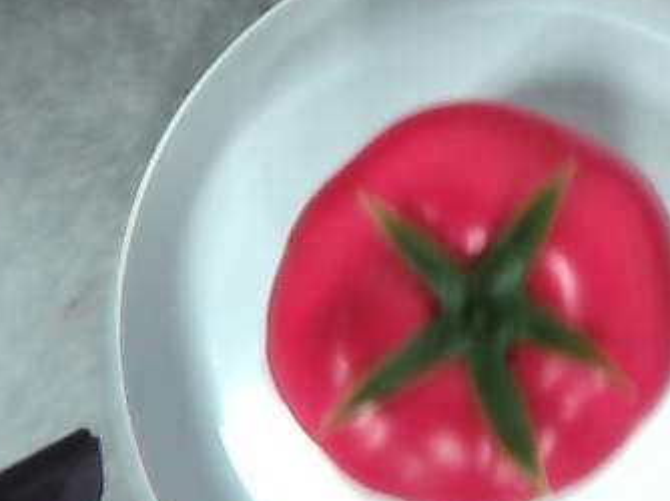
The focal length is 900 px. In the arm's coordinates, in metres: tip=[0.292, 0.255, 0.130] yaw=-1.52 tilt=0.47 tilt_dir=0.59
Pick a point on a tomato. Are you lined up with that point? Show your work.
Tomato: pixel (478, 321)
Spot straight below the gripper: (488, 416)
Gap right in the picture ≈ -0.002 m
Gap up in the picture ≈ 0.016 m
Picture right, in the arm's axes = (cos(yaw), sin(yaw)) = (cos(-1.52), sin(-1.52)) = (0.051, -0.999)
Picture up, in the arm's axes = (-sin(yaw), cos(yaw)) = (0.999, 0.051)
Move = gap right × picture right + gap up × picture up = -0.002 × (0.051, -0.999) + 0.016 × (0.999, 0.051) = (0.016, 0.003) m
New position = tip + move = (0.292, 0.255) + (0.016, 0.003) = (0.308, 0.258) m
Length of the move = √(0.016² + 0.003²) = 0.016 m
Lined up (within 0.02 m)? 0.016 < 0.02, so yes
